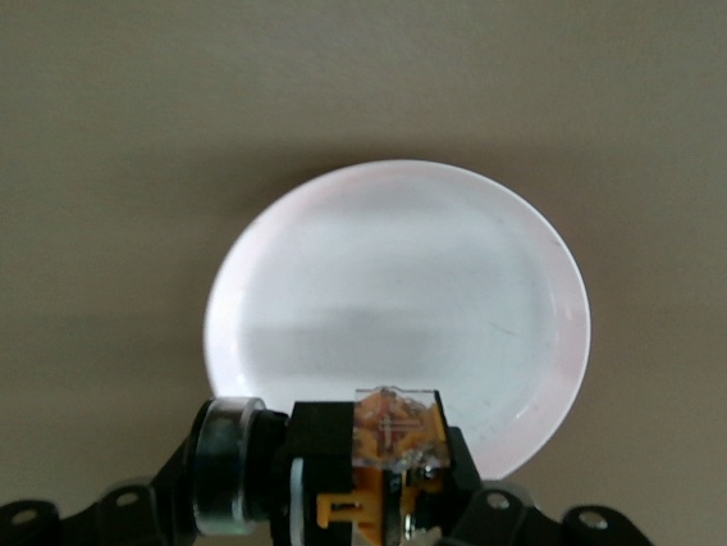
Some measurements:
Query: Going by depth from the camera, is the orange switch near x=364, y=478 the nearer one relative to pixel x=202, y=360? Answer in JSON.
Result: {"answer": true}
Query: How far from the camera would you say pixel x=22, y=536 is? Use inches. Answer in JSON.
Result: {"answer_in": 3.9}
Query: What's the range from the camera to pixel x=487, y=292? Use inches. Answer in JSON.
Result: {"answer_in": 9.6}
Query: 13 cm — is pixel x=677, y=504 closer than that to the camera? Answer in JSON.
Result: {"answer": false}
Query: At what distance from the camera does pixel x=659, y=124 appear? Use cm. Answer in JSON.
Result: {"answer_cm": 22.0}
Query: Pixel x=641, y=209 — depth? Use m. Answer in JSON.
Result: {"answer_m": 0.232}
